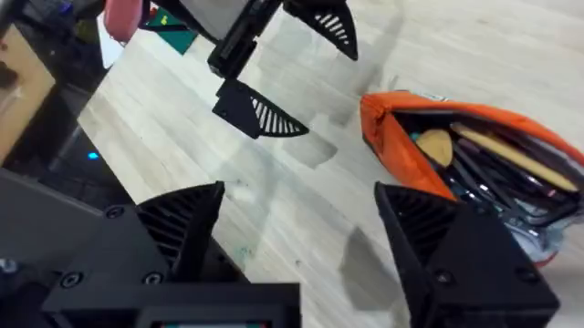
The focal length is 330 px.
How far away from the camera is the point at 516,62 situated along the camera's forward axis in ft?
1.207

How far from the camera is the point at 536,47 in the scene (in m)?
0.363

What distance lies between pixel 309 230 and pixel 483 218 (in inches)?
12.12

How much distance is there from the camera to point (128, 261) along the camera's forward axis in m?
0.113

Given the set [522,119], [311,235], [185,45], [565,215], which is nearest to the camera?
[522,119]

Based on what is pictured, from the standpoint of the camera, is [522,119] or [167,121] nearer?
[522,119]

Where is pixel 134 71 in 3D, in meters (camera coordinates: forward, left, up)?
(0.700, 0.339, 0.185)

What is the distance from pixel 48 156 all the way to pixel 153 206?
1.458 m

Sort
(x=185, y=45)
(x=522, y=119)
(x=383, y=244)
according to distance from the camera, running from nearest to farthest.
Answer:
1. (x=522, y=119)
2. (x=383, y=244)
3. (x=185, y=45)

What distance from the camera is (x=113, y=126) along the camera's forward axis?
0.684 meters

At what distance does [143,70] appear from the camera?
0.687 meters

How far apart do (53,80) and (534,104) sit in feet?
4.520

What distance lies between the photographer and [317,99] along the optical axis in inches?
18.70

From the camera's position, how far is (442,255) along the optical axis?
0.379ft

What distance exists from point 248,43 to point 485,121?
243mm

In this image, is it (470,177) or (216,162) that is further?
(216,162)

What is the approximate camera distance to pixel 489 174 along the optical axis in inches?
13.06

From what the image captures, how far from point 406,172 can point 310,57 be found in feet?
0.833

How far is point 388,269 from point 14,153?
1355mm

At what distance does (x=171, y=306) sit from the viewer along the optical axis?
9.4 centimetres

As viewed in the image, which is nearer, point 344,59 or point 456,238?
point 456,238

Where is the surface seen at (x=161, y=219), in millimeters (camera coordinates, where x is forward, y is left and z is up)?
(142, 57, -25)

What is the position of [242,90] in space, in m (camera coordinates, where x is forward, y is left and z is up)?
(0.331, 0.053, 0.068)
